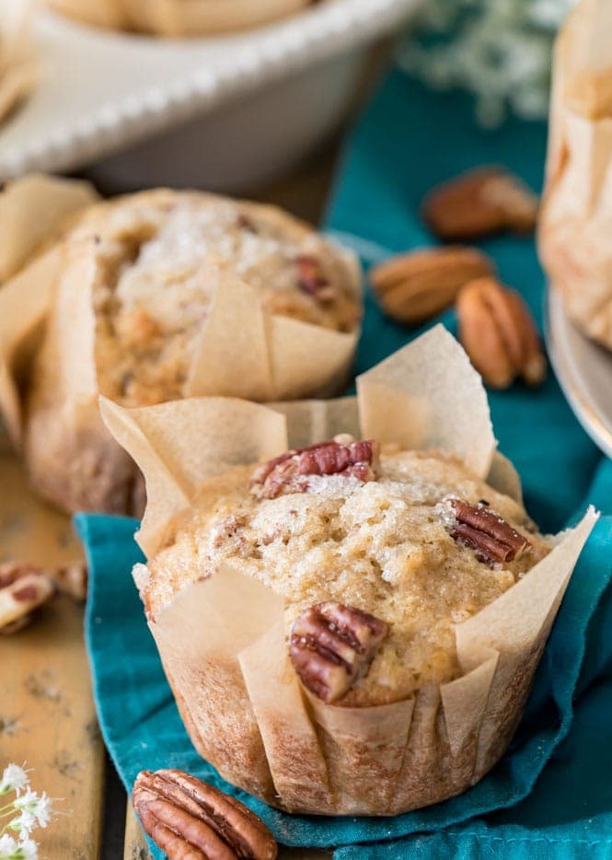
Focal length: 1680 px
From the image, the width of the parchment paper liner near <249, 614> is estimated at 8 centimeters.
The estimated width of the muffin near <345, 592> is 7 centimeters.
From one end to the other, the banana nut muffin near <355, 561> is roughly 7 centimeters.
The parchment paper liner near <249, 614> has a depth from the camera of 27 centimeters.
